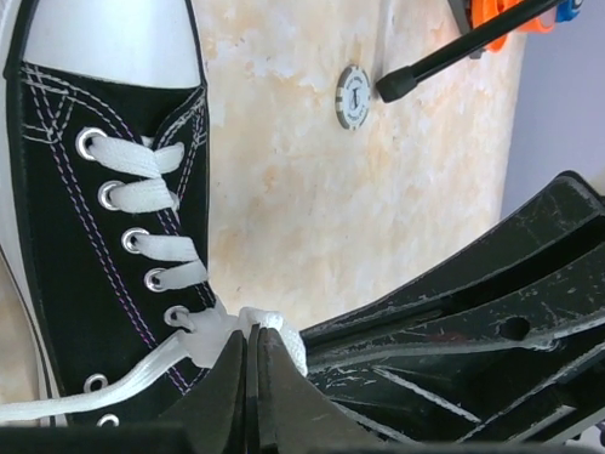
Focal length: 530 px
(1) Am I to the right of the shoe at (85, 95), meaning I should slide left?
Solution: Yep.
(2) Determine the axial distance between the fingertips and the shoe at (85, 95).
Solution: Approximately 5.1 cm.
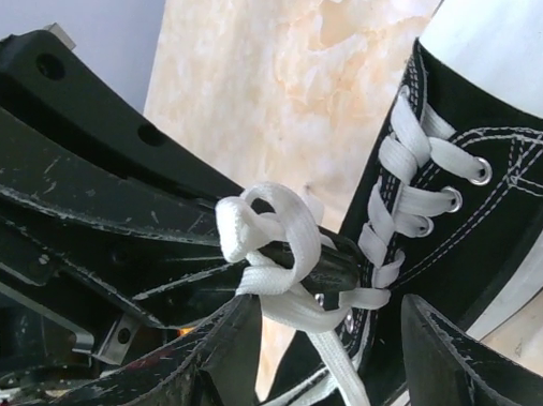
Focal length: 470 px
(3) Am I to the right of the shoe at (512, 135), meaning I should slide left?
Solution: Nope.
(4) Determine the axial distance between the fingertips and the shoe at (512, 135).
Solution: Approximately 3.3 cm.
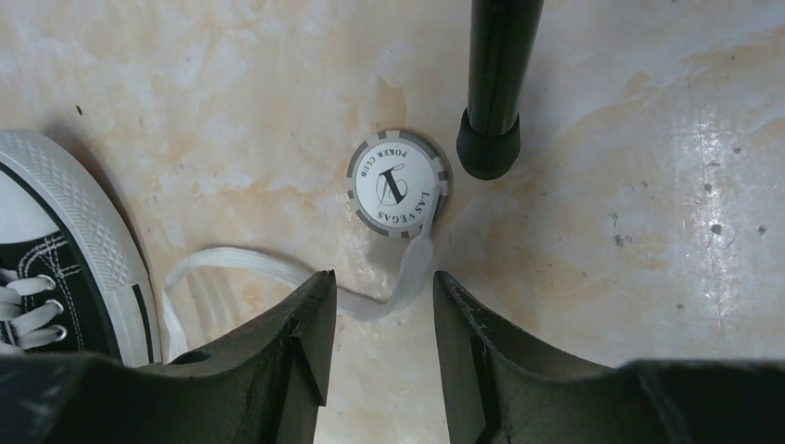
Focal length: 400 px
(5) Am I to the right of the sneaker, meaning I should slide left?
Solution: Yep.
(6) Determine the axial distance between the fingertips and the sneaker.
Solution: Approximately 2.1 cm.
